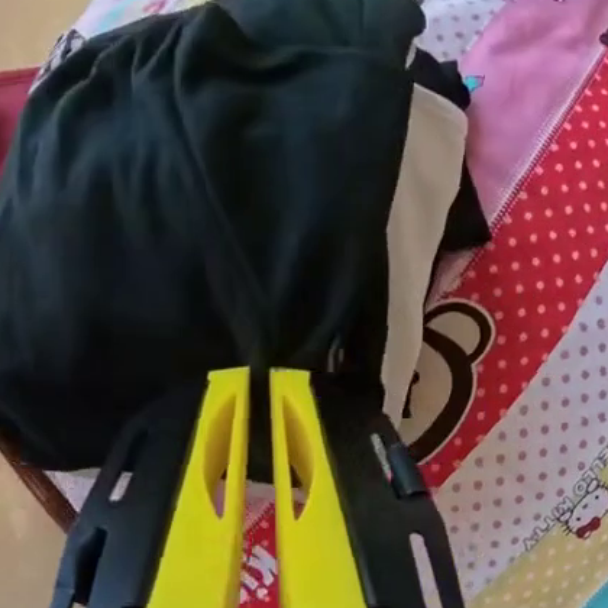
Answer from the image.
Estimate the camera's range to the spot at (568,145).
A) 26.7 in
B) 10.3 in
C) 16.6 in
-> B
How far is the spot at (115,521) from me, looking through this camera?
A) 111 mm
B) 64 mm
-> B
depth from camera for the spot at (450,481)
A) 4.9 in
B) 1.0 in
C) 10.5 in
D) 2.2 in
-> C
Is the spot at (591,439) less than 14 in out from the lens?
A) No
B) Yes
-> B
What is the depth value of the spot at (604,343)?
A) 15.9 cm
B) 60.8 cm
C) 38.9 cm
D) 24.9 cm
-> D
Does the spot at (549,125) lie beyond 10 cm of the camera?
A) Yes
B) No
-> A
